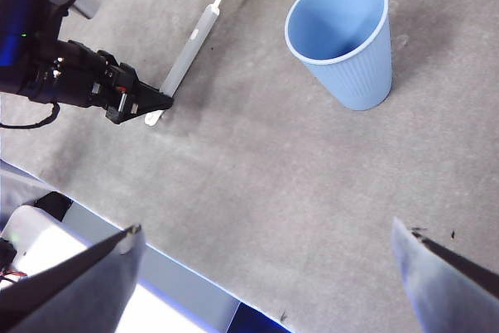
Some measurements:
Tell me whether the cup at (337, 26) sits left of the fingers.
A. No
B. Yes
A. No

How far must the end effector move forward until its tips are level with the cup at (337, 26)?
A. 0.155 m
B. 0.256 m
B. 0.256 m

